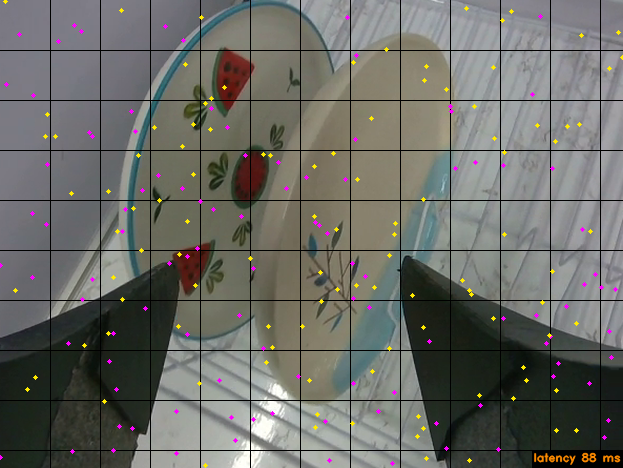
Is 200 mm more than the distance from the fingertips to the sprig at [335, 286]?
yes

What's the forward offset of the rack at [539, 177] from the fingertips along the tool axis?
Estimated 159 mm.

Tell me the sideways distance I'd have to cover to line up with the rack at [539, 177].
That's 204 mm right.

